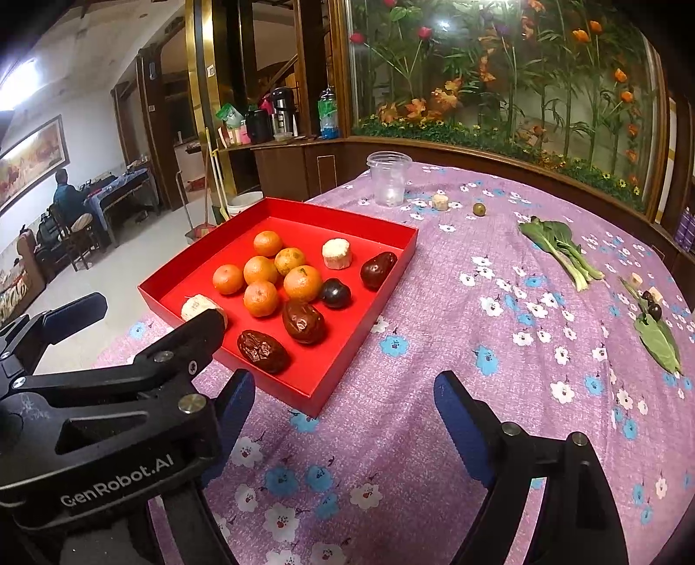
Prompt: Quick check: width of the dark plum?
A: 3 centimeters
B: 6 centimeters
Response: A: 3 centimeters

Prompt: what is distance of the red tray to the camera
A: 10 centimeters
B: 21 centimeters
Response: B: 21 centimeters

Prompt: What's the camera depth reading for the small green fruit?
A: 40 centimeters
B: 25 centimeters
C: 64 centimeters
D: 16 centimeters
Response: A: 40 centimeters

